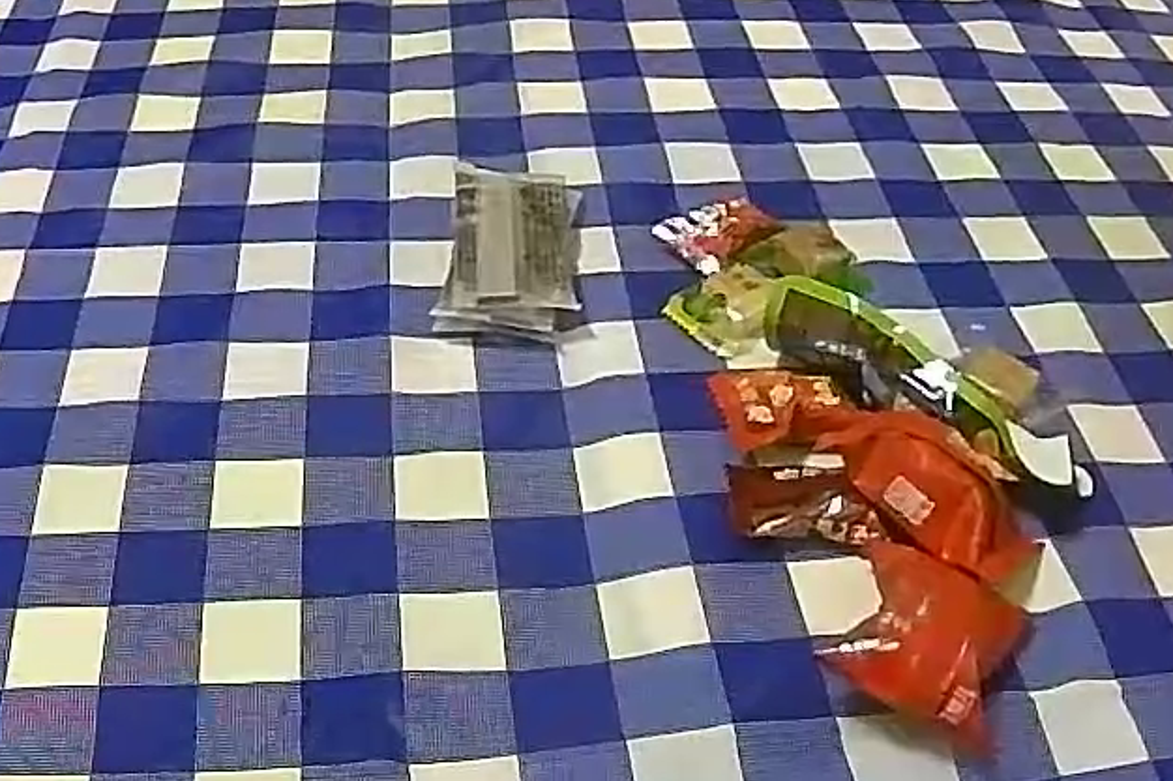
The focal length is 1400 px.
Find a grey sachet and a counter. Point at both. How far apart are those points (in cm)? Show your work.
Grey sachet: at (512, 253), depth: about 46.3 cm
Counter: at (68, 412), depth: about 40.2 cm
Gap across the image: about 14.5 cm
Depth gap = 46.3 - 40.2 = 6.1 cm
Distance = sqrt(gap across the image^2 + depth gap^2) = sqrt(14.5^2 + 6.1^2) = 15.7 cm
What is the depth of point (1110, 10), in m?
0.711
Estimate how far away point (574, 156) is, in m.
0.541
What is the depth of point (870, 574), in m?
0.400
